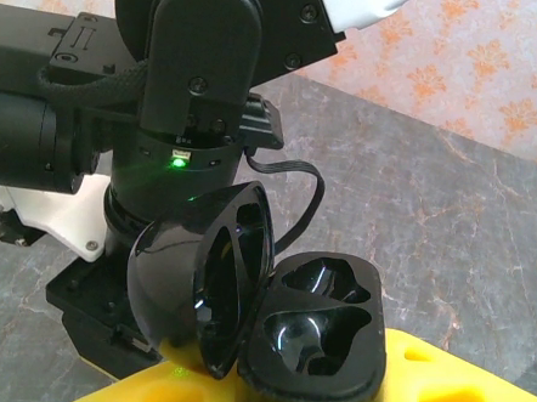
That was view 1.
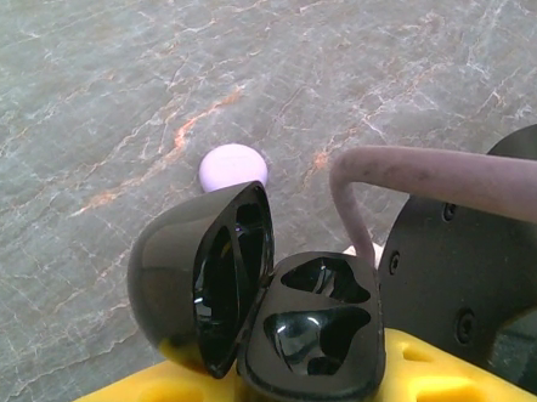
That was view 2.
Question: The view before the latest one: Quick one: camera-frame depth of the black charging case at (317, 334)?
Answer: The black charging case at (317, 334) sits about 0.077 m away.

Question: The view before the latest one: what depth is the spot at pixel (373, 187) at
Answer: Depth: 0.536 m.

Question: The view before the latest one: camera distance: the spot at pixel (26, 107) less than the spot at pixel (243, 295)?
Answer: no

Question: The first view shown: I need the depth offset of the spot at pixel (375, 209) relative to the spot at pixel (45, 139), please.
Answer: Around 0.322 m deeper.

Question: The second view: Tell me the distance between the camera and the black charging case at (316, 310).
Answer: 0.077 m.

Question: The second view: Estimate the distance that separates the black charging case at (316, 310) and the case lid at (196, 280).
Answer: I'd say 0.023 m.

